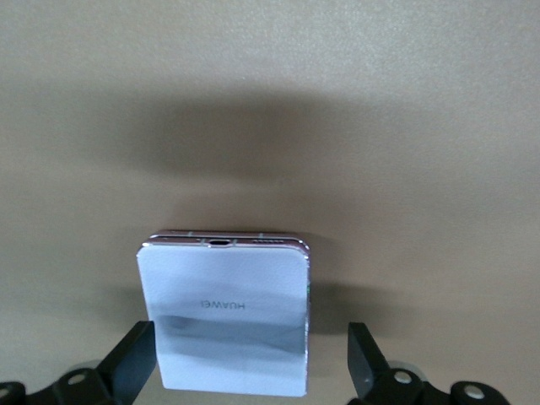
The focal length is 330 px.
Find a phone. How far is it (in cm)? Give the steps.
Position in the image: (228, 293)
Opposite edges: (148, 310), (308, 315)
Span in pixels = √((308 − 148)² + (315 − 310)²) = 160 px
Actual span ≈ 7.1 cm
Distance from the camera = focal length × actual span / span in pixels = 330 × 7.1 / 160 = 14.6 cm
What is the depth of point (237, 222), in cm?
14.5
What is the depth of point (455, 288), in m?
0.152
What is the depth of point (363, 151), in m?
0.132
